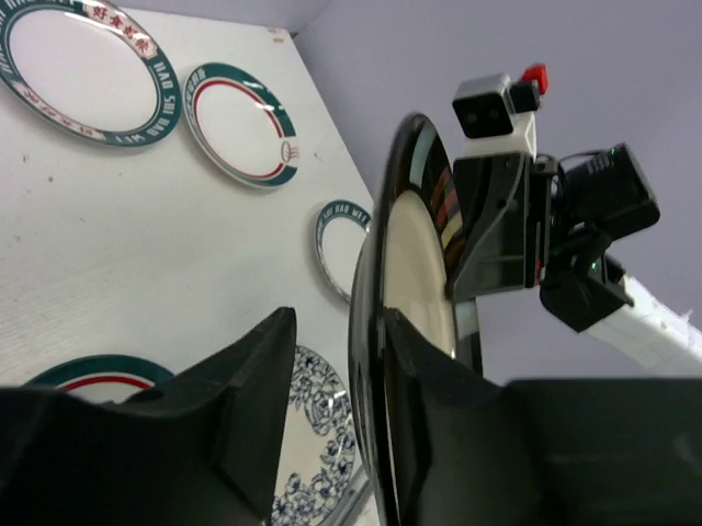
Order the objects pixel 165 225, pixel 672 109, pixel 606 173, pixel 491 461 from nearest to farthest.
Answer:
pixel 491 461 → pixel 606 173 → pixel 165 225 → pixel 672 109

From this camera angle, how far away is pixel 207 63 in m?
0.597

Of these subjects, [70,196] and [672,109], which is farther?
[672,109]

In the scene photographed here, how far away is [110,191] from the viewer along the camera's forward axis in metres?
0.453

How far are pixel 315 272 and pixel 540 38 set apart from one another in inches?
19.95

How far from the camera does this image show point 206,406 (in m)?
0.064

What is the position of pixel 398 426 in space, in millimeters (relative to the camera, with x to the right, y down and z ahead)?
(10, 35, 94)

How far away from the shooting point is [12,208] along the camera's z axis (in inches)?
14.99

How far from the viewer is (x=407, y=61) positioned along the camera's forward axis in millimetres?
771

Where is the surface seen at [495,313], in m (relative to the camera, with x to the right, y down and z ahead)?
(0.284, 0.091, 0.861)

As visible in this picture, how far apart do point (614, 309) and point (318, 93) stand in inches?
25.79

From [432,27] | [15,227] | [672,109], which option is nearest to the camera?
[15,227]

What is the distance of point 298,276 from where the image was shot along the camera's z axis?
0.627m

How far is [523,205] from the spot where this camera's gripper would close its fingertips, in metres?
0.209

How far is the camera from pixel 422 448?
2.49 inches

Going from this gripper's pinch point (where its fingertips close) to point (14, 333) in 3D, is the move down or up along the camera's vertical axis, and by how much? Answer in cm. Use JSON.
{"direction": "down", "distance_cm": 3.8}

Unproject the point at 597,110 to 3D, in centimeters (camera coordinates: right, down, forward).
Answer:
(37.9, -24.8, 66.1)

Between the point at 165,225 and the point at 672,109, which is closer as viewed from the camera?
the point at 165,225

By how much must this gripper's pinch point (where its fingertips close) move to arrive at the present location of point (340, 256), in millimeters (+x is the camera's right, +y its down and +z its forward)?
(-17, -36, 562)

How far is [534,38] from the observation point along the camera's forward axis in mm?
668

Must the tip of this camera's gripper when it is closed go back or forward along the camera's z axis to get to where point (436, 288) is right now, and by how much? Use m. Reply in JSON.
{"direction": "forward", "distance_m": 0.115}

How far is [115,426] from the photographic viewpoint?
44 millimetres

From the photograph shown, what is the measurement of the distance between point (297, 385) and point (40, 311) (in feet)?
0.973

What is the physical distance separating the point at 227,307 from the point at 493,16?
61.3 cm

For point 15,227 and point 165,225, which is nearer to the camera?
point 15,227

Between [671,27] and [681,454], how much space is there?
0.778 meters

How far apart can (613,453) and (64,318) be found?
454 millimetres
